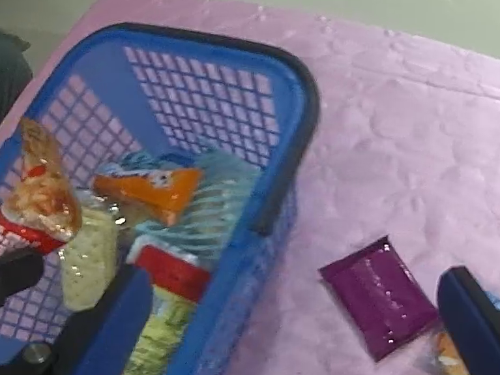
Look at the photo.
need width of the purple pack at (377, 298)
[1] 7.9cm [2] 4.9cm
2
i need the depth for the orange wedge pack at (149, 190)
[1] 22.2cm [2] 10.2cm
1
Can you estimate how far the cracker pack at (90, 259) is from the orange wedge pack at (149, 190)?
[1] 40.5cm [2] 12.5cm [3] 22.5cm [4] 6.9cm
4
